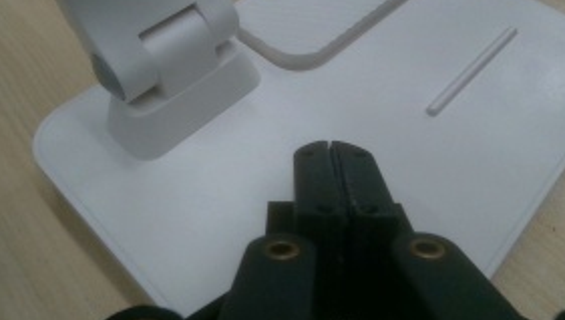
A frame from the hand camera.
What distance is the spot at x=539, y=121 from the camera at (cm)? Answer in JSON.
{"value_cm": 13.1}
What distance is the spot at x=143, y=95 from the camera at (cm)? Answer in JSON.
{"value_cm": 11.4}
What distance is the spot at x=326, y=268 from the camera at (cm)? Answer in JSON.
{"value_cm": 7.5}
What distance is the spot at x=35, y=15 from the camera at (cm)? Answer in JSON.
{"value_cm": 19.1}
